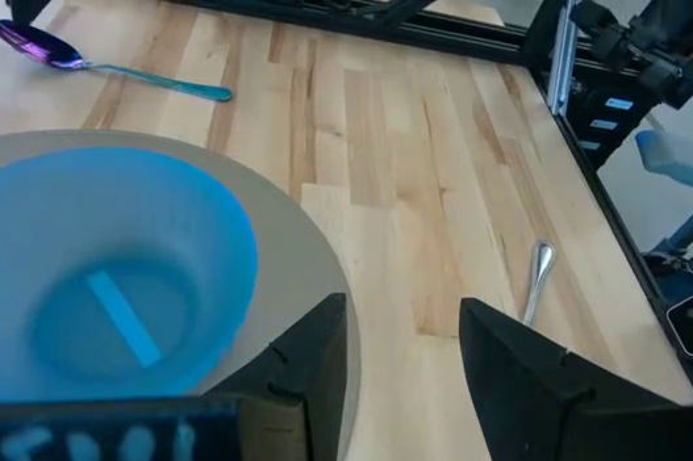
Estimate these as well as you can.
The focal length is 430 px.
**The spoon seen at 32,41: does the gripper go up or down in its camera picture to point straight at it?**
up

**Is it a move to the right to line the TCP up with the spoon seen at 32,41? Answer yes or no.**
no

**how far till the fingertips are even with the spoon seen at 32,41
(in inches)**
roughly 12.1 in

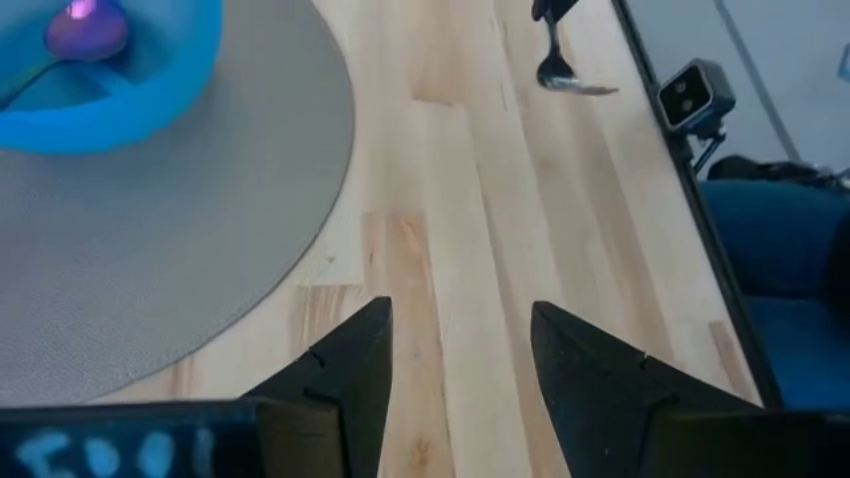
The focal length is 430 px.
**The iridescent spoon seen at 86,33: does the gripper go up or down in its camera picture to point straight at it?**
up

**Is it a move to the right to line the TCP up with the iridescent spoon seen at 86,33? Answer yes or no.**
no

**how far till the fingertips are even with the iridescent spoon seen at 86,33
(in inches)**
roughly 6.9 in

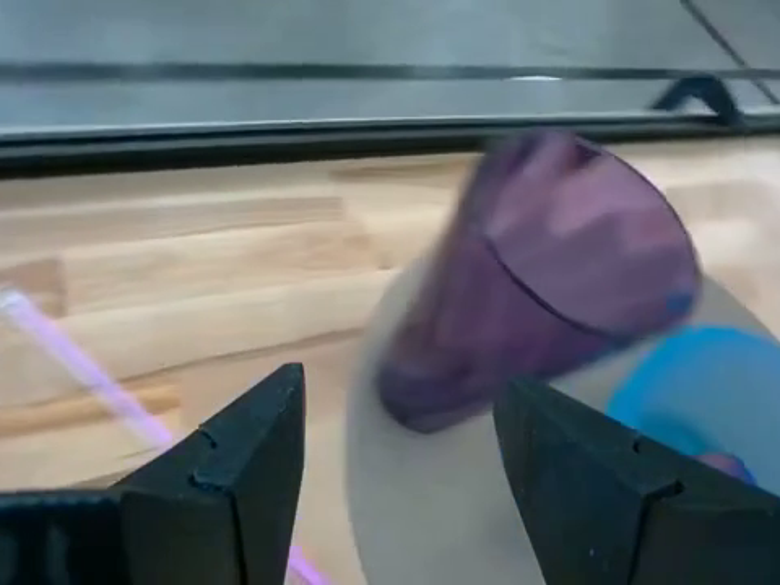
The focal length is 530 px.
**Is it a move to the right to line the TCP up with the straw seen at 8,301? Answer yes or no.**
no

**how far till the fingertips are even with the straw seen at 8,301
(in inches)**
roughly 5.7 in

